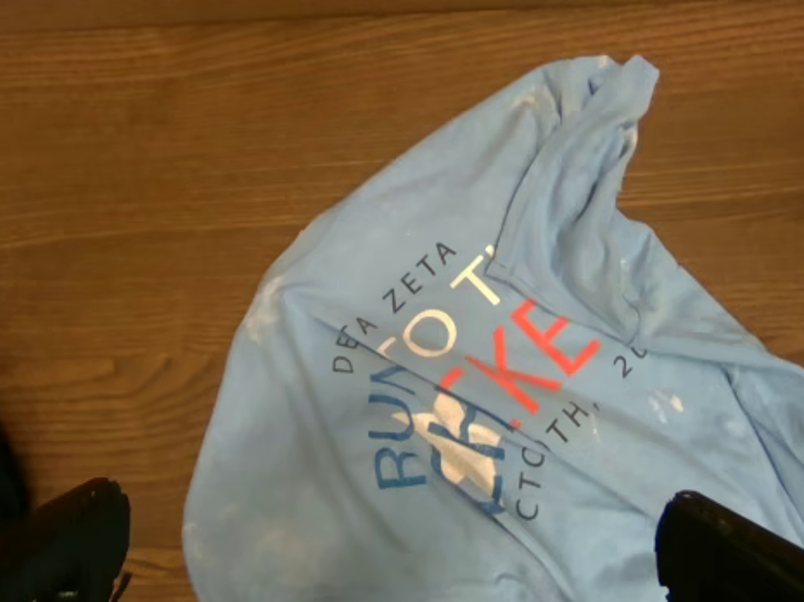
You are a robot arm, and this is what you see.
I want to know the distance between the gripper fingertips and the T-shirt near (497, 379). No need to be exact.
28 cm

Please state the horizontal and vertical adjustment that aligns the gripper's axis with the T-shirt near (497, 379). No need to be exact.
6 cm to the right; 13 cm down

